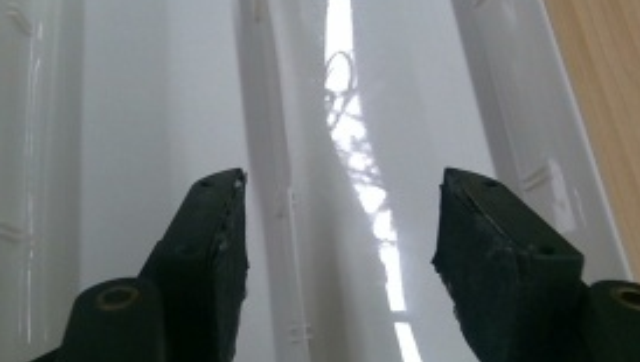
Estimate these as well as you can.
A string stretched from the surface at [433, 57] to the surface at [405, 115] would measure 4.3 centimetres.
The z-distance from the camera to the surface at [433, 57] is 30.3 centimetres.
The image puts the surface at [402, 59] at a depth of 30.0 centimetres.
The surface at [599, 68] is at a depth of 32.2 centimetres.
Comparing how far the surface at [346, 199] and the surface at [599, 92] are from the camera, the nearer is the surface at [346, 199].
From where the picture was taken, the surface at [405, 115] is about 29.0 centimetres away.
